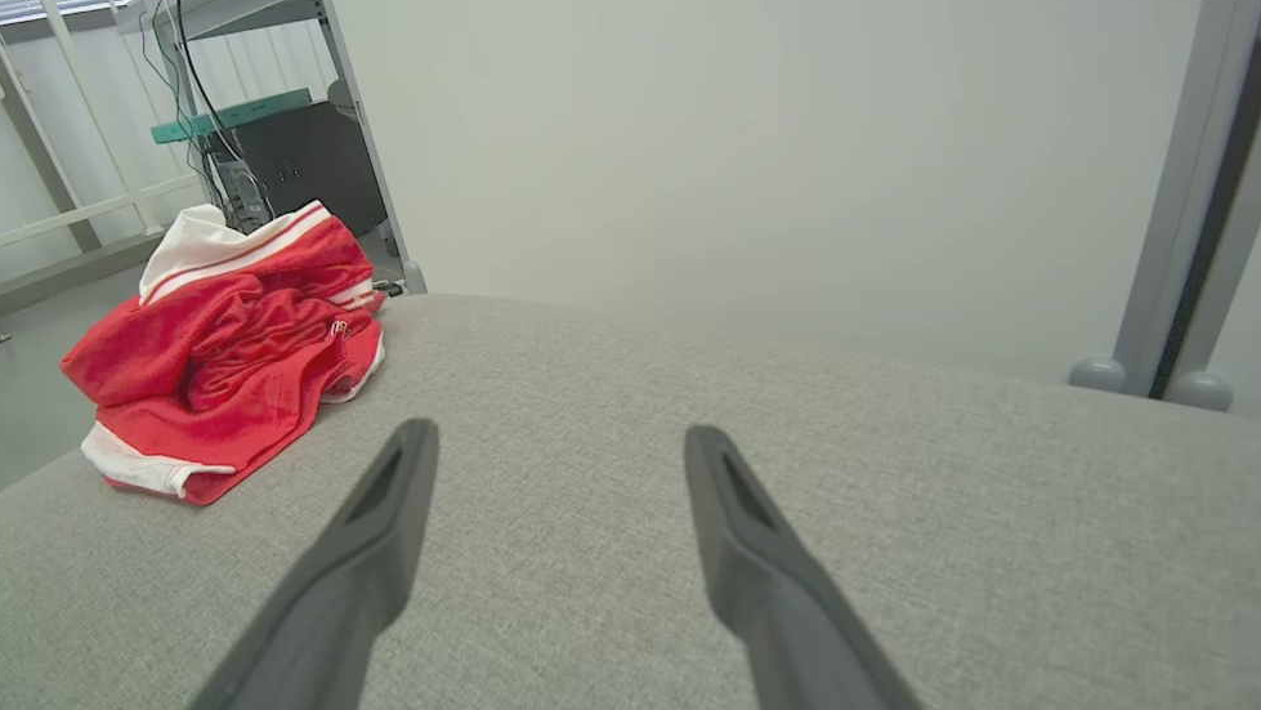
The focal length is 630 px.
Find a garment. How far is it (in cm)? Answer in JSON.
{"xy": [242, 340], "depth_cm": 41.2}
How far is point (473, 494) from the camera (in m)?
0.30
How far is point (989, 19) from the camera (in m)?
0.46
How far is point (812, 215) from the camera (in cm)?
61.6
